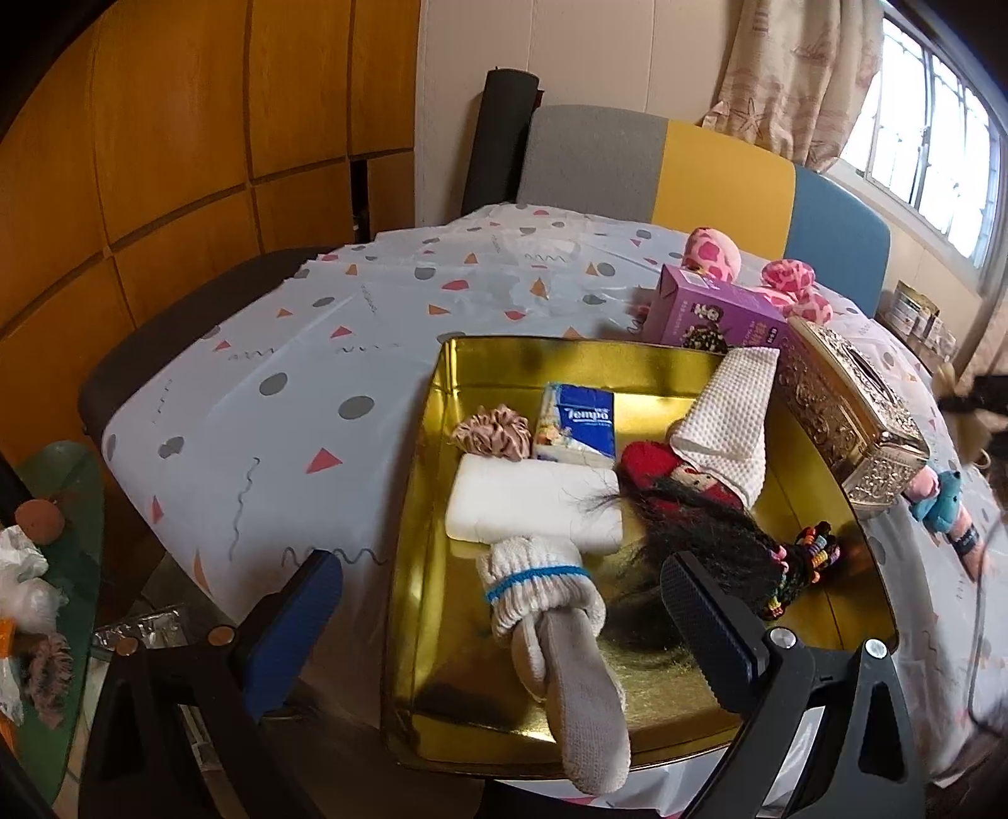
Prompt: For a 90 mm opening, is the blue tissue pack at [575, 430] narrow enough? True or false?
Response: True

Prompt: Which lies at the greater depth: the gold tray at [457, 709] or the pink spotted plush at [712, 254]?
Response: The pink spotted plush

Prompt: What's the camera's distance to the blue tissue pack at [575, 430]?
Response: 245 mm

